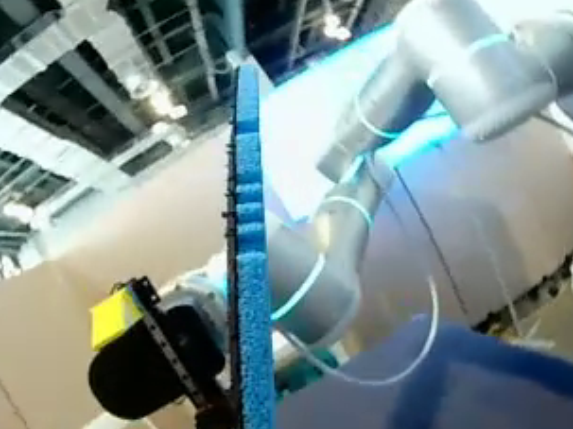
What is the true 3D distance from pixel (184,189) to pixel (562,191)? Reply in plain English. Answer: The distance is about 2.59 m.
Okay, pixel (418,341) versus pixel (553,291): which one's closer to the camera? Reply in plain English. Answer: pixel (418,341)
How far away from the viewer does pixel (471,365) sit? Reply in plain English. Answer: Pixel (471,365) sits about 0.68 m away.
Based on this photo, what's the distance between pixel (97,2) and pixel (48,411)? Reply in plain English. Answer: My estimate is 4.55 m.
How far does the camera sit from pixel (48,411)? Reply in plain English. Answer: I'd say 1.92 m.
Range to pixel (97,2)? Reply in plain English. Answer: 4.10 m.
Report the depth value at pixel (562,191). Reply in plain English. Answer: Estimated at 2.38 m.
